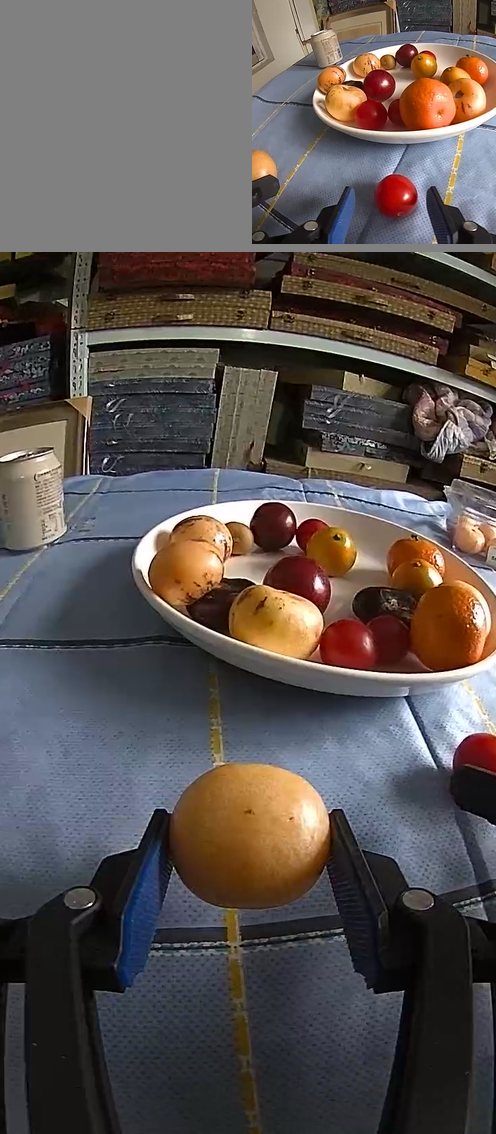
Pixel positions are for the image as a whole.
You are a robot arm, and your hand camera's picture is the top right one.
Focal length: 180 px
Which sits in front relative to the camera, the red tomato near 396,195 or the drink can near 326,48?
the red tomato
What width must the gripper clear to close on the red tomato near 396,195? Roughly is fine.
approximately 3cm
